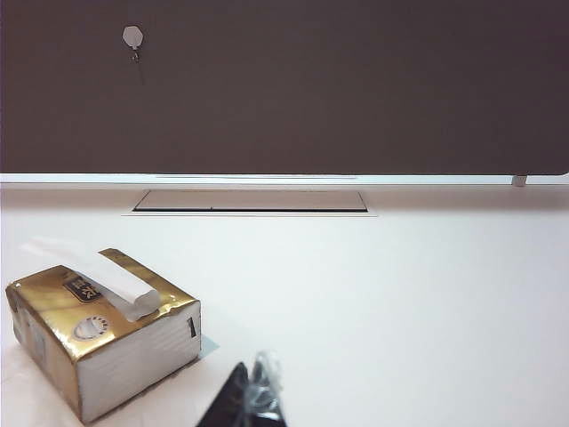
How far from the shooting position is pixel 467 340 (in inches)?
14.54

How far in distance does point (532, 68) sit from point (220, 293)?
62.3 cm

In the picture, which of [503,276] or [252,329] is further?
[503,276]

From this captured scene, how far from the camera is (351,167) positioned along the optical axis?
73.8 centimetres

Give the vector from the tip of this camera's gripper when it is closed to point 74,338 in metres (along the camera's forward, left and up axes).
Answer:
(0.178, 0.136, -0.048)

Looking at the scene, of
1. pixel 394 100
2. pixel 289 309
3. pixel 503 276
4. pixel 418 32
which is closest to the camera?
pixel 289 309

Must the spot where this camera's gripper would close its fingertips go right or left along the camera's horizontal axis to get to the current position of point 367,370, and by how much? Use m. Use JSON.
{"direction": "right", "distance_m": 0.073}

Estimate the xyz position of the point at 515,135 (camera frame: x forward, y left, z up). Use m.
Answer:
(0.719, -0.399, 0.135)

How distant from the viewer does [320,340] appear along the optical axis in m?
0.37

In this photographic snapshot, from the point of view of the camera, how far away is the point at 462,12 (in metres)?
0.64

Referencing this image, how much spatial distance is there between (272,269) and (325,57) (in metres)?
0.38

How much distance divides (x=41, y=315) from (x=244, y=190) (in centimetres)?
45.1

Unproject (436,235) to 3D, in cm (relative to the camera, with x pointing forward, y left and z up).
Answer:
(56.8, -20.6, -3.2)

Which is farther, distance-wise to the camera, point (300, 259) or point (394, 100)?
point (394, 100)

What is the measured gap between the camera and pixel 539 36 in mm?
651

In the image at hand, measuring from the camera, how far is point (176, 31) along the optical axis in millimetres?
639

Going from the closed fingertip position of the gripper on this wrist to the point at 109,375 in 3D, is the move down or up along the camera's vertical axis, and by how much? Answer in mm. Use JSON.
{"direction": "down", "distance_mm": 75}

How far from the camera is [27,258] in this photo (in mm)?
494

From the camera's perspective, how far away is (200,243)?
535 mm

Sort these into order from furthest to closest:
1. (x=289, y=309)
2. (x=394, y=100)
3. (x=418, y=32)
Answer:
(x=394, y=100), (x=418, y=32), (x=289, y=309)

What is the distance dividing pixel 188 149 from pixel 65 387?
1.621 ft

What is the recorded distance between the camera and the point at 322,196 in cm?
70.4

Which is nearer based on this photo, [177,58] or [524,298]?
[524,298]

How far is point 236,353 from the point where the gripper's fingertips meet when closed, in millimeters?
270

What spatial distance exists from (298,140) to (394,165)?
0.596 feet

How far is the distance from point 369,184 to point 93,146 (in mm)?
500

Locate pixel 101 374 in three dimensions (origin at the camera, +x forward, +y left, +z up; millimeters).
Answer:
(273, 126, -109)
